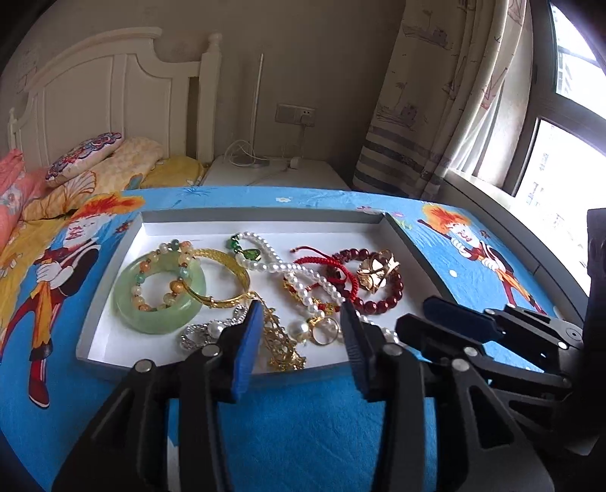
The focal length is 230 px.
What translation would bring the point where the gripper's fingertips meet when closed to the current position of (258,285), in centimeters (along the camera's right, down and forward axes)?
(-3.7, -0.4, 6.5)

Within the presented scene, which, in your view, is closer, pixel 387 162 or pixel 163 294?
pixel 163 294

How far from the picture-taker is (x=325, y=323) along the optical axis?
17.0 centimetres

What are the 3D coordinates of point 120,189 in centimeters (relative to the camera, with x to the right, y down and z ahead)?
(-56.1, -18.7, 54.2)

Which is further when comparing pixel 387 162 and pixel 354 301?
pixel 387 162

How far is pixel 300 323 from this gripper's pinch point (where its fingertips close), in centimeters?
4.6

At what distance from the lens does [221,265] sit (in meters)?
0.203

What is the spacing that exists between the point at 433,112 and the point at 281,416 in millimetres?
848

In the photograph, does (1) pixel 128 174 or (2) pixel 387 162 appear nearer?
(1) pixel 128 174

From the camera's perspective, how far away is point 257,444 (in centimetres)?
9.8

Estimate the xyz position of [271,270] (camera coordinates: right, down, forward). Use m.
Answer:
(-0.026, 0.018, 0.200)

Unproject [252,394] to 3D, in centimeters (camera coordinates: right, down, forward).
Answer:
(-3.2, 9.1, 12.4)

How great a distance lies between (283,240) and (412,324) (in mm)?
163

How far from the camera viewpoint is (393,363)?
69mm

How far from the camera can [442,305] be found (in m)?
0.129

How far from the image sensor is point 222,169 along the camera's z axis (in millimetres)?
786

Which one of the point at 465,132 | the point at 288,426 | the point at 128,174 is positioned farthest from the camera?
the point at 128,174

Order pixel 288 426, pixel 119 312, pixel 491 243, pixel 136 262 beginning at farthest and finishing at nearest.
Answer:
pixel 491 243 > pixel 136 262 > pixel 119 312 > pixel 288 426

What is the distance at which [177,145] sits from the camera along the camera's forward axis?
829 mm

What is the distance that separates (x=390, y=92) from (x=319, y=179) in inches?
16.92

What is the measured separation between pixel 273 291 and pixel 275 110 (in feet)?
3.012

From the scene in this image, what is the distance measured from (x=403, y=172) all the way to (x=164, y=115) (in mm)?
974

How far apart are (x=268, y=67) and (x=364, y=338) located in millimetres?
1024

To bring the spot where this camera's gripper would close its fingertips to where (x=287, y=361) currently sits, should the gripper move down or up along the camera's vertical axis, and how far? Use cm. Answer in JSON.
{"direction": "down", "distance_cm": 3.7}

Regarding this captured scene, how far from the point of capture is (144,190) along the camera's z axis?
0.300m

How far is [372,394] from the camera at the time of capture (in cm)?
6.5

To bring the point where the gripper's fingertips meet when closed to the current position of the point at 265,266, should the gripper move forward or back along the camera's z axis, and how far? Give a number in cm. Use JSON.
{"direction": "forward", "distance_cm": 7.1}
